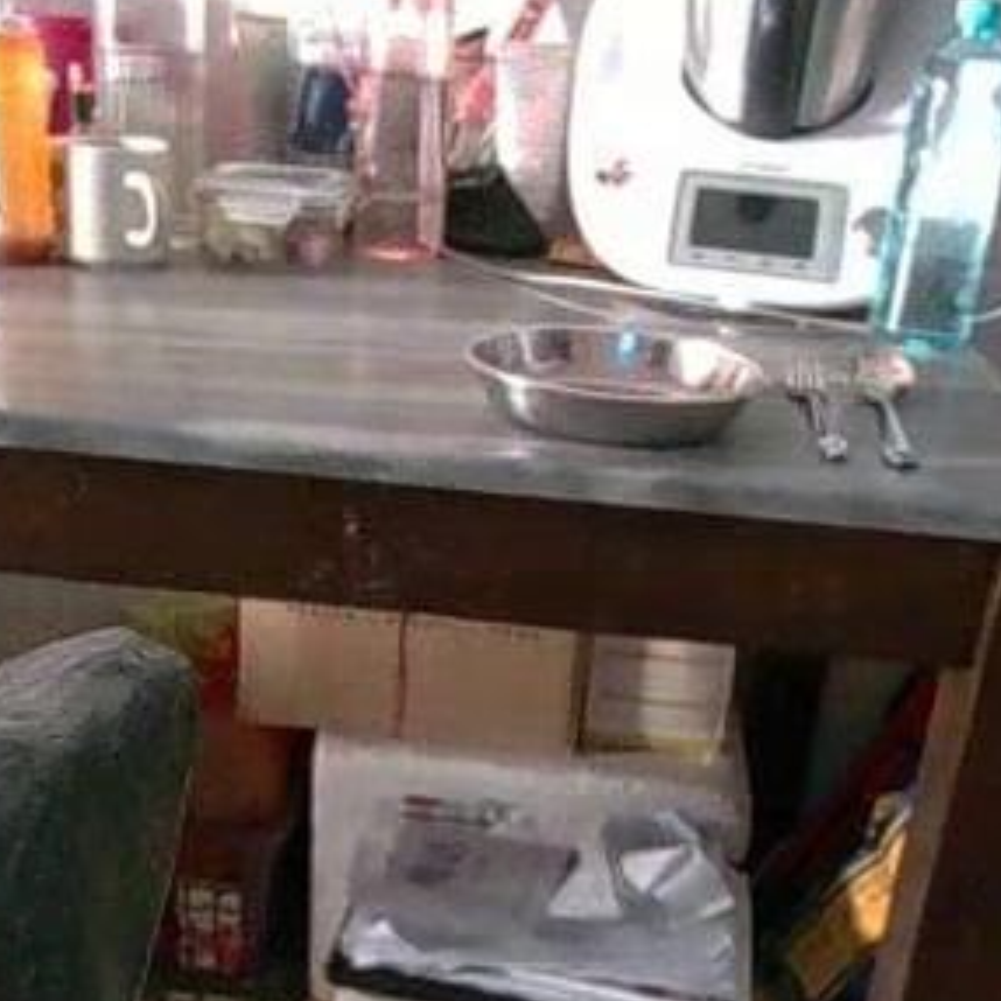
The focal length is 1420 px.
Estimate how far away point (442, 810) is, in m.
1.237
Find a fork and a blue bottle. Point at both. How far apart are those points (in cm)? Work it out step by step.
Fork: at (810, 390), depth ≈ 82.6 cm
Blue bottle: at (967, 85), depth ≈ 89.5 cm
Gap across the image ≈ 23.3 cm
Depth gap = 89.5 − 82.6 = 6.9 cm
Total distance = √(gap across the image² + depth gap²) = √(23.3² + 6.9²) = 24.3 cm
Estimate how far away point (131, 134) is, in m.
1.076
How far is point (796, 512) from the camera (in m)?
0.668
